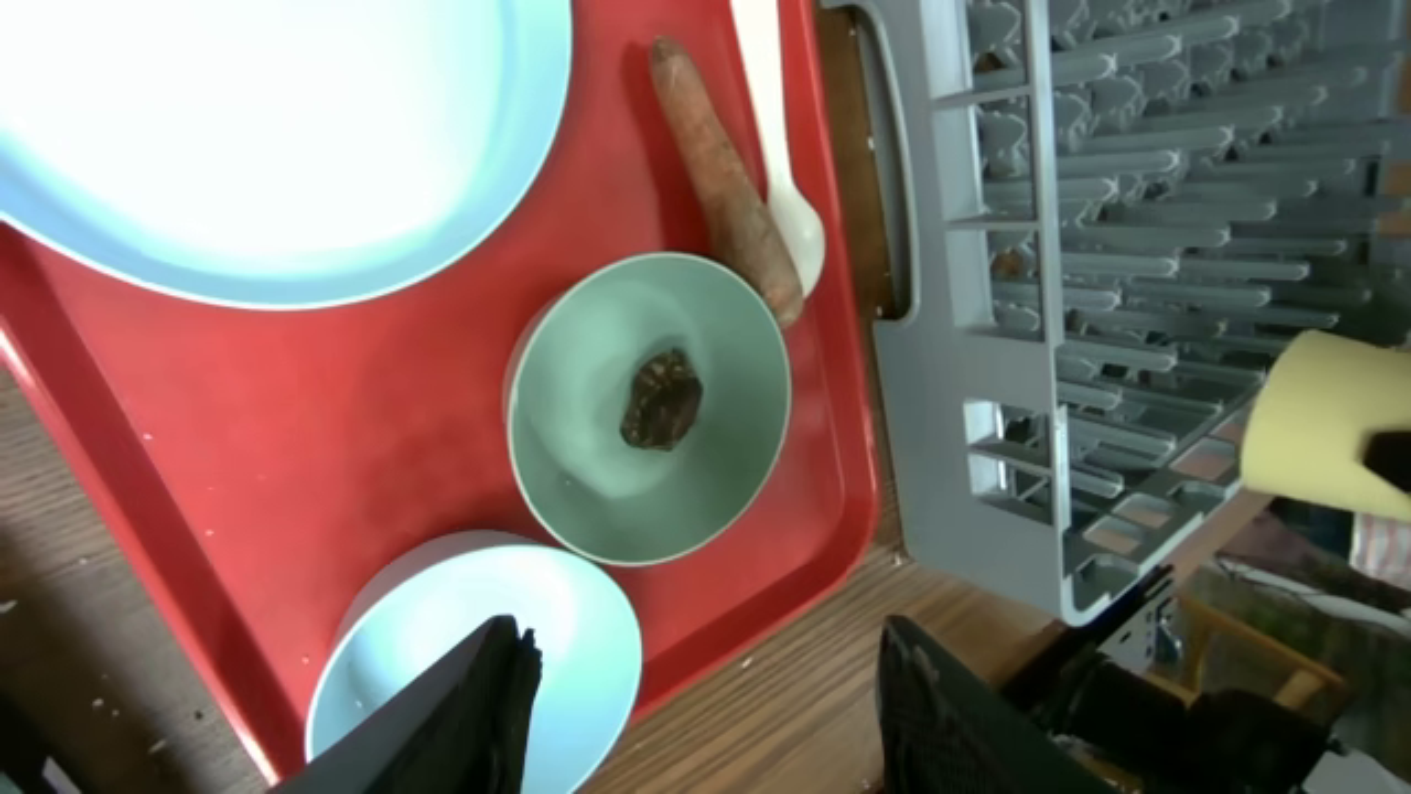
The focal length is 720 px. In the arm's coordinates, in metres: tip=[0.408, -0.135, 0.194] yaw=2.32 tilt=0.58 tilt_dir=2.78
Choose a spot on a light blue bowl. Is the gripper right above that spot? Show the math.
Light blue bowl: pixel (589, 676)
Where the gripper would land: (430, 387)
Error right in the picture ~ 0.050 m
Error up in the picture ~ -0.123 m
Picture right, in the arm's axes = (cos(yaw), sin(yaw)) = (cos(2.32), sin(2.32)) = (-0.681, 0.732)
Picture up, in the arm's axes = (-sin(yaw), cos(yaw)) = (-0.732, -0.681)
Move = error right * picture right + error up * picture up = 0.050 * (-0.681, 0.732) + (-0.123) * (-0.732, -0.681) = (0.056, 0.120) m
Target = tip + move = (0.408, -0.135) + (0.056, 0.120) = (0.464, -0.015) m
Length of the move = sqrt(0.056**2 + 0.120**2) = 0.132 m
Lined up (within 0.02 m)? 0.132 >= 0.02, so no
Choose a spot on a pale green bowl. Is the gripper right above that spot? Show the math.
Pale green bowl: pixel (633, 506)
Where the gripper would land: (430, 387)
Error right in the picture ~ 0.080 m
Error up in the picture ~ -0.059 m
Picture right, in the arm's axes = (cos(yaw), sin(yaw)) = (cos(2.32), sin(2.32)) = (-0.681, 0.732)
Picture up, in the arm's axes = (-sin(yaw), cos(yaw)) = (-0.732, -0.681)
Move = error right * picture right + error up * picture up = 0.080 * (-0.681, 0.732) + (-0.059) * (-0.732, -0.681) = (-0.011, 0.099) m
Target = tip + move = (0.408, -0.135) + (-0.011, 0.099) = (0.397, -0.036) m
Length of the move = sqrt((-0.011)**2 + 0.099**2) = 0.100 m
Lined up (within 0.02 m)? 0.100 >= 0.02, so no
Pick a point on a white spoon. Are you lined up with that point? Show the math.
White spoon: pixel (785, 210)
Where the gripper would land: (430, 387)
Error right in the picture ~ 0.157 m
Error up in the picture ~ 0.068 m
Picture right, in the arm's axes = (cos(yaw), sin(yaw)) = (cos(2.32), sin(2.32)) = (-0.681, 0.732)
Picture up, in the arm's axes = (-sin(yaw), cos(yaw)) = (-0.732, -0.681)
Move = error right * picture right + error up * picture up = 0.157 * (-0.681, 0.732) + 0.068 * (-0.732, -0.681) = (-0.157, 0.069) m
Target = tip + move = (0.408, -0.135) + (-0.157, 0.069) = (0.251, -0.066) m
Length of the move = sqrt((-0.157)**2 + 0.069**2) = 0.171 m
Lined up (within 0.02 m)? 0.171 >= 0.02, so no
